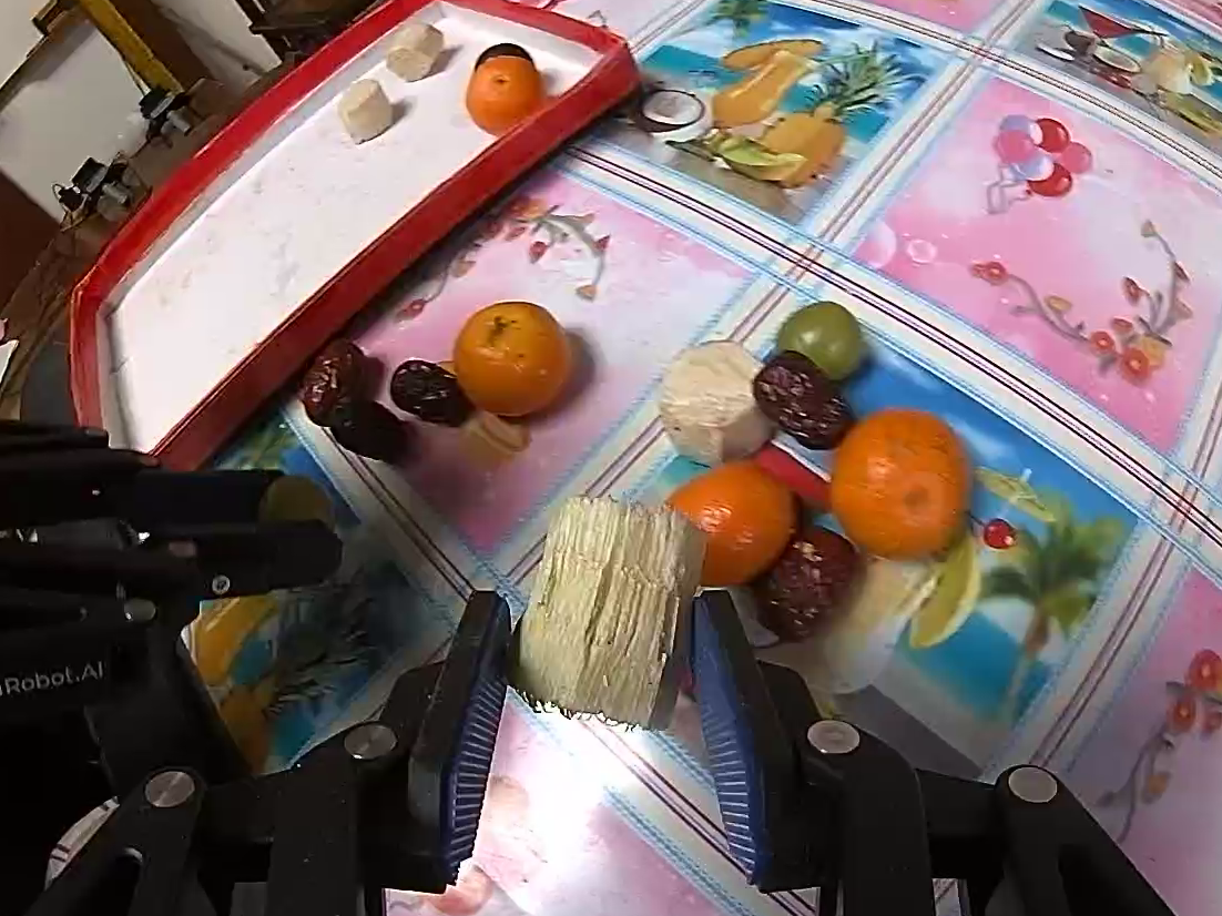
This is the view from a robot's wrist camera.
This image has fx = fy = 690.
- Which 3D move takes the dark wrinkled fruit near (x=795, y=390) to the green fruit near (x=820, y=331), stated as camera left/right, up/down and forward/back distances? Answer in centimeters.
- right by 1.4 centimeters, up by 1.8 centimeters, forward by 2.0 centimeters
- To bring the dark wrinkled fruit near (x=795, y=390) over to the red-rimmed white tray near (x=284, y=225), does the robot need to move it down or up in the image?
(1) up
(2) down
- 1
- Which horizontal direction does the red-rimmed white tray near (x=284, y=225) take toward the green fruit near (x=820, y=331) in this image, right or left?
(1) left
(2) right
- 2
